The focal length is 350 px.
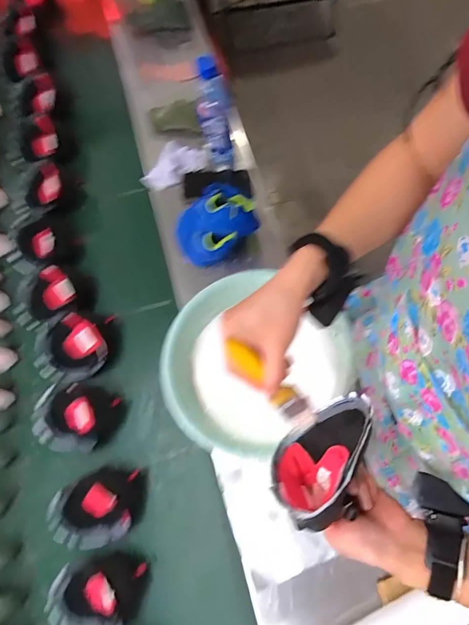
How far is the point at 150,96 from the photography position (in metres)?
1.06

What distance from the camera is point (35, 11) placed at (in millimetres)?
1000

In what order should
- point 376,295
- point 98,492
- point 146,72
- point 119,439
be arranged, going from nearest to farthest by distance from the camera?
point 376,295, point 98,492, point 119,439, point 146,72

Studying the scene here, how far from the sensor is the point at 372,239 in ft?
1.21

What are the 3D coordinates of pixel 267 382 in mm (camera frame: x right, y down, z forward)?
(36, 70, 339)

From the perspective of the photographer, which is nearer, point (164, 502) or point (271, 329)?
point (271, 329)

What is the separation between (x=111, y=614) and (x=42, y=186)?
0.84 meters

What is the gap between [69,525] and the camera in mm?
618

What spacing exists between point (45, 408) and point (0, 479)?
0.437 feet

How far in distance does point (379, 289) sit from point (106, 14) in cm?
106.7

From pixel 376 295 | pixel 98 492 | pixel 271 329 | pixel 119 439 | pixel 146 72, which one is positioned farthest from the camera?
pixel 146 72

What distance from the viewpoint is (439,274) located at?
0.21m

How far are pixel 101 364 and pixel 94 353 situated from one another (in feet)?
0.09

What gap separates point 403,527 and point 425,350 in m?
0.20

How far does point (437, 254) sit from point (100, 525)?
26.63 inches

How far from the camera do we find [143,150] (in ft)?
3.60

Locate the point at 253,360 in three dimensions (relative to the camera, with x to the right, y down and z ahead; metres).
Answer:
(0.022, 0.048, 0.335)

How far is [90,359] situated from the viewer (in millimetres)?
723

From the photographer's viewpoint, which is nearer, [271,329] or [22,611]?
[271,329]

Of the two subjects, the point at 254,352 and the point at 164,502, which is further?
the point at 164,502

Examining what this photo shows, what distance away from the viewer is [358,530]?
30.8cm

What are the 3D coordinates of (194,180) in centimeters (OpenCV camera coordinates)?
(-7.9, -29.7, 86.2)

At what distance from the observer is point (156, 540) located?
0.62 m
